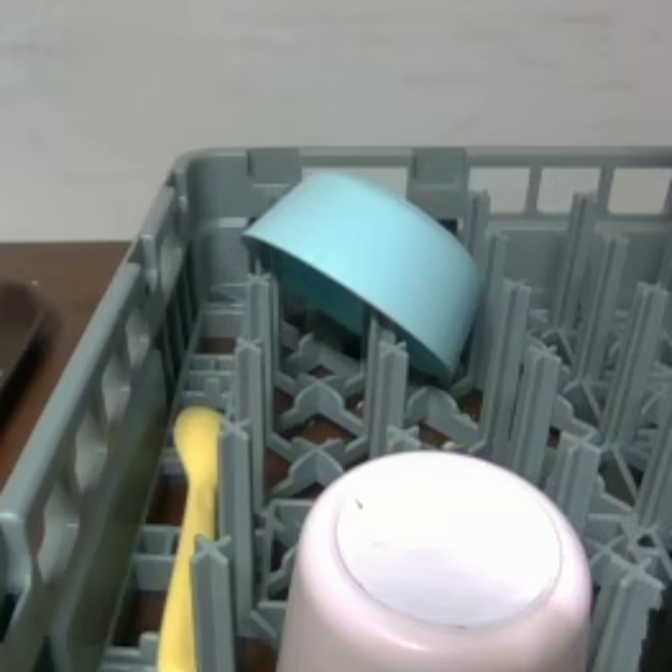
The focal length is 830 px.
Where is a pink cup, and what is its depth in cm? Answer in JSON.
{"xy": [430, 668], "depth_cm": 15.3}
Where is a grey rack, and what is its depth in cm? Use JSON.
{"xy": [583, 399], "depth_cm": 40.6}
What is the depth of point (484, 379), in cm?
41.7
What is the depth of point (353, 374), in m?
0.43
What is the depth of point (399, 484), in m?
0.18
